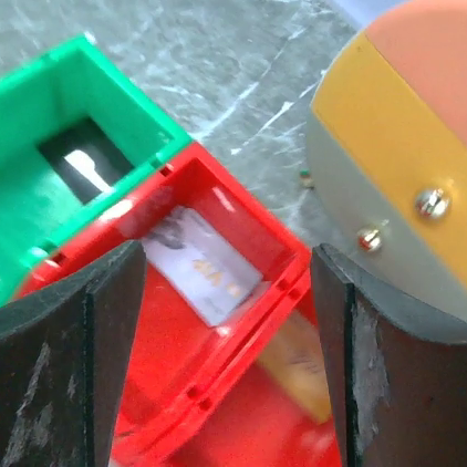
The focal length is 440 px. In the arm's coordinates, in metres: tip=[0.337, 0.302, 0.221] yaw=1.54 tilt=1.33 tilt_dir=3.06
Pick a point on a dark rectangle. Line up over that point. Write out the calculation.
Dark rectangle: at (82, 154)
Where the gripper would land: (178, 333)
Offset right in the picture ≈ -0.091 m
Offset up in the picture ≈ 0.142 m
Picture right, in the arm's axes = (cos(yaw), sin(yaw)) = (cos(1.54), sin(1.54)) = (0.031, 1.000)
Picture up, in the arm's axes = (-sin(yaw), cos(yaw)) = (-1.000, 0.031)
Move = offset right * picture right + offset up * picture up = -0.091 * (0.031, 1.000) + 0.142 * (-1.000, 0.031) = (-0.145, -0.087) m
Goal = tip + move = (0.337, 0.302) + (-0.145, -0.087) = (0.192, 0.215) m
Distance to move = sqrt((-0.145)^2 + (-0.087)^2) = 0.169 m
Lined up to begin with (within 0.02 m)? 0.169 >= 0.02, so no
